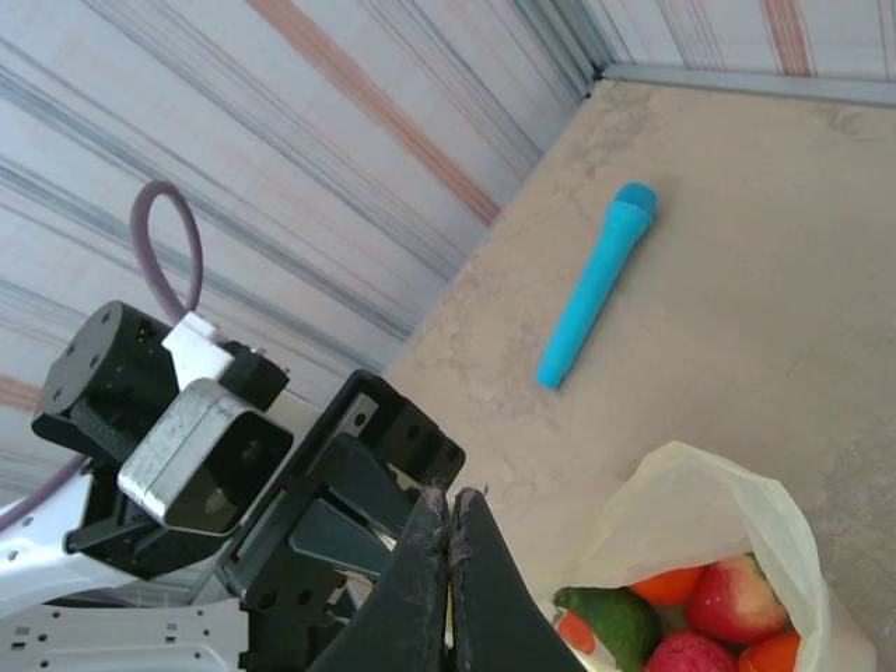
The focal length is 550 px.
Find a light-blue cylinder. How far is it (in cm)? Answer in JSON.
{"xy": [595, 287], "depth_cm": 56.6}
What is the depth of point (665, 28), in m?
0.651
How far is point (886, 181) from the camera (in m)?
0.454
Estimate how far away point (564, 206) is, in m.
0.690
